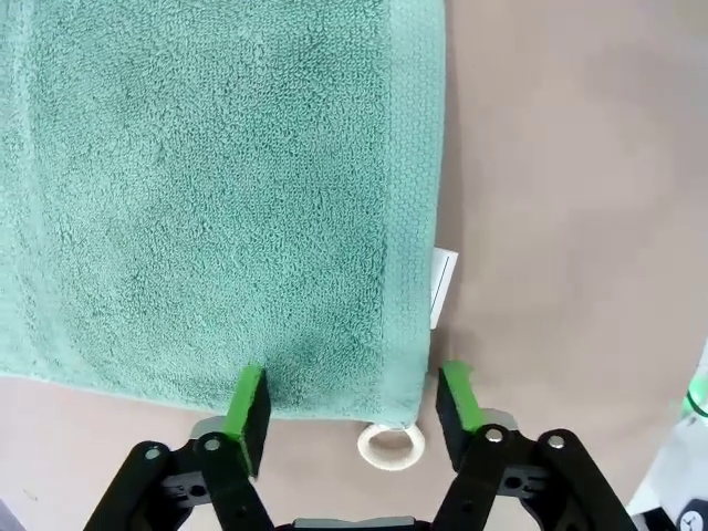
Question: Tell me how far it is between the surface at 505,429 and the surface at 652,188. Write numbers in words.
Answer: Eleven centimetres

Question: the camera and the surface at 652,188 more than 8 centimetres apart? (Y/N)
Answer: Y

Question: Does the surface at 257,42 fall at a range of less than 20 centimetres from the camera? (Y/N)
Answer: Y

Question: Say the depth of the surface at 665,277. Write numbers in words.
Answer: Fourteen centimetres

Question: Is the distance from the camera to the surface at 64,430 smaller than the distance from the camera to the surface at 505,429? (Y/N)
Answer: N

